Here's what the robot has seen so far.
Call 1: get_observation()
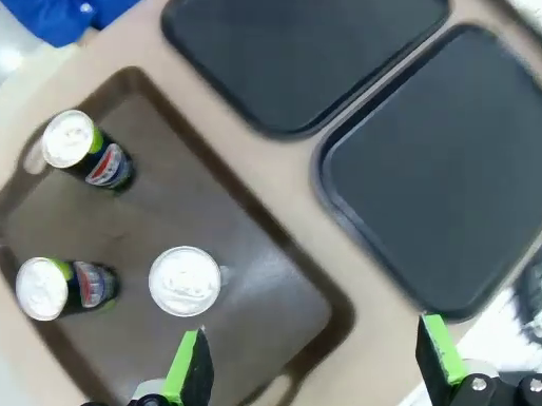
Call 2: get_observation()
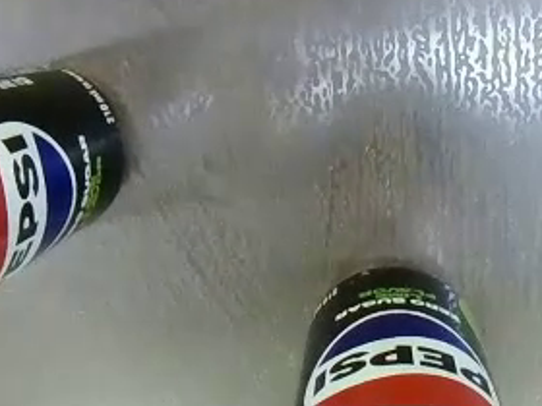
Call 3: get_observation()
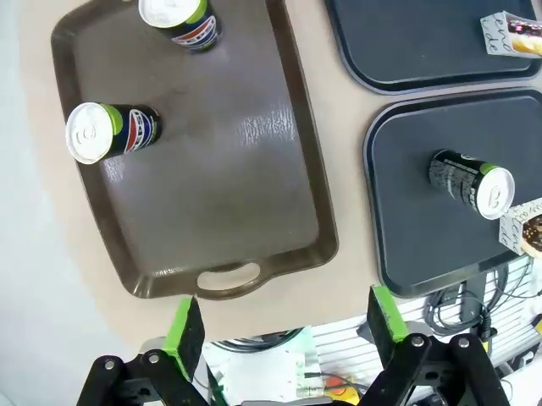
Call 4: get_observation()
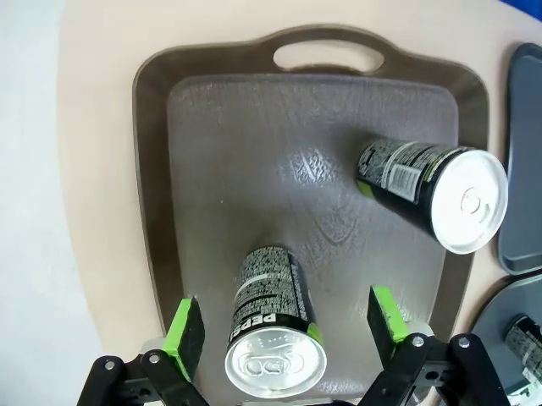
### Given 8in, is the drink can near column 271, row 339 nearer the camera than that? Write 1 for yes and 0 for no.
1

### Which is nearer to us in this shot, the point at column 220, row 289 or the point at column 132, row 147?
The point at column 132, row 147 is closer to the camera.

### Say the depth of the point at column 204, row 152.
Estimated at 8.8in.

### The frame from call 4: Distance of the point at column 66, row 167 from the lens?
Looks like 8.6in.

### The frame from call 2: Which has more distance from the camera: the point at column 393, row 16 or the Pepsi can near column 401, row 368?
The point at column 393, row 16 is the farther one.

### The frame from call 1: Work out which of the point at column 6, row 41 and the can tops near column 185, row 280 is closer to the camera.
The can tops near column 185, row 280, by the look of it.

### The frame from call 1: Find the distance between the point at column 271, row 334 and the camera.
Maybe 14.8in.

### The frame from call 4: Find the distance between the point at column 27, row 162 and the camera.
It's about 8.3in away.

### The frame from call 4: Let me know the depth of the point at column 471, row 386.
Close to 2.6in.

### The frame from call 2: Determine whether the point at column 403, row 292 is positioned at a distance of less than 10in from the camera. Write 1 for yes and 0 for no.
1

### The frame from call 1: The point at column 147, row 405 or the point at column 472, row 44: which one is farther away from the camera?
The point at column 472, row 44 sits farther back.

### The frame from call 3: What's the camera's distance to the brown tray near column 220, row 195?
About 14.0in.

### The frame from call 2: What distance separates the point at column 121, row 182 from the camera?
It's about 8.3in away.

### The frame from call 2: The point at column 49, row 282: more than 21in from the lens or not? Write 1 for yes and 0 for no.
0

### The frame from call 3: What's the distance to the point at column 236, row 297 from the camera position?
Roughly 14.6in.

